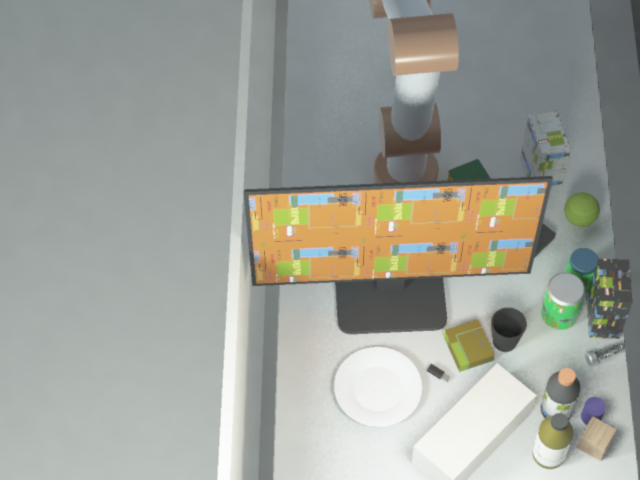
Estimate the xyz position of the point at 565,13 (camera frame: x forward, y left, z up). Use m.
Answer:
(3.382, -0.559, 0.516)

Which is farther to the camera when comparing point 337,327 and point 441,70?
point 337,327

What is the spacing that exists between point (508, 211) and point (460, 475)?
0.49m

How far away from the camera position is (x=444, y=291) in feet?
9.86

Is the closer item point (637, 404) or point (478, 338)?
point (478, 338)

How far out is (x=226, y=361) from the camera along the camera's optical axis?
8.806ft

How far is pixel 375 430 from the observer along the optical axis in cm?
285.8

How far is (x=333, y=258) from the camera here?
2860 millimetres

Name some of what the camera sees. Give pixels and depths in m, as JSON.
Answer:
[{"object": "block", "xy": [596, 438], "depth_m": 2.792}, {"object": "plate", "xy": [378, 386], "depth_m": 2.901}]

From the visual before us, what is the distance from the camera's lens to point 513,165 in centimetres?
317.0

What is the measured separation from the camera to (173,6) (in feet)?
14.01

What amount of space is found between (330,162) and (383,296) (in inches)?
13.73

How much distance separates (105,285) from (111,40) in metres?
0.80

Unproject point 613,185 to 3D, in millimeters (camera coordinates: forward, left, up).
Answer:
(3949, -780, 145)

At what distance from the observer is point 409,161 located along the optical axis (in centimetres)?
303.8

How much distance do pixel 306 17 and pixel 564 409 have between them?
1.12m

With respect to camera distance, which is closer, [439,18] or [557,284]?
[439,18]

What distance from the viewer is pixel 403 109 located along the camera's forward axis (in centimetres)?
285.4
